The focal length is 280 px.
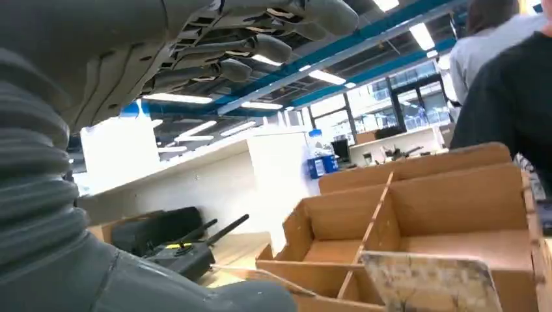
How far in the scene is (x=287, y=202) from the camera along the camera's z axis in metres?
0.542

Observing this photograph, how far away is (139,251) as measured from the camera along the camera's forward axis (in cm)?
79.0

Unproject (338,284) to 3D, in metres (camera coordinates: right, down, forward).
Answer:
(0.041, 0.091, 0.207)

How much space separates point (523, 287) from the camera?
0.137m

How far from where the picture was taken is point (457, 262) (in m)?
0.117

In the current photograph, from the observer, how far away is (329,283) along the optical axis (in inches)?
8.30

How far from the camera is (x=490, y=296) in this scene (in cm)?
11.8

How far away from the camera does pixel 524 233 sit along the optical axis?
0.210 m

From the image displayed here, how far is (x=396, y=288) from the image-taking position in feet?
0.477

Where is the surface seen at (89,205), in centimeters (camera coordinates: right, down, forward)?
(-80.8, 18.4, 116.1)

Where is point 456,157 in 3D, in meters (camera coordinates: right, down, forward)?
(0.155, -0.003, 0.248)

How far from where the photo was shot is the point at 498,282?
0.470 ft
